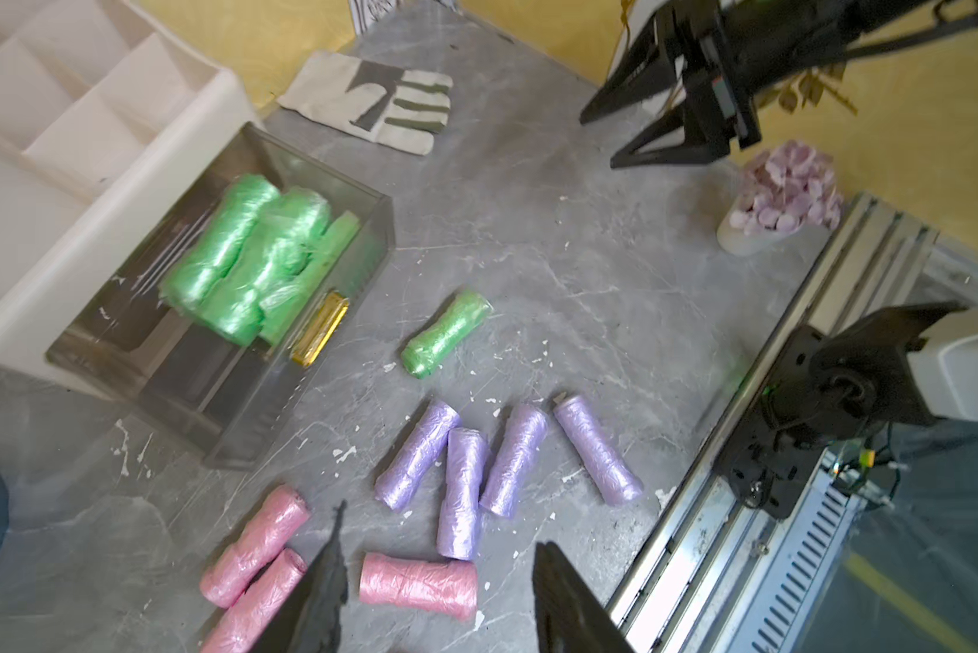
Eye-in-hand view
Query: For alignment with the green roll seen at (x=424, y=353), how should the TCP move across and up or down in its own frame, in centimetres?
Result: left: 0.9 and down: 10.7
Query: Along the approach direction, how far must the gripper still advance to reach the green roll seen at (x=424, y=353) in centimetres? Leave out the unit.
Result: 29.8
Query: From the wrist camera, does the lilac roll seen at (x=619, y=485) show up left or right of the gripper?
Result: right
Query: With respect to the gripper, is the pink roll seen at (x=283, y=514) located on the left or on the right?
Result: left
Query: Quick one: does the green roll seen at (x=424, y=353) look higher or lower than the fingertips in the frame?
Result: higher
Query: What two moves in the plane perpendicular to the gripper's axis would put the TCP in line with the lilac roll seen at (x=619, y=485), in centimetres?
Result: right: 17.1 and down: 18.5
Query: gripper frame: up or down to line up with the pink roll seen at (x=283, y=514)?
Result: down
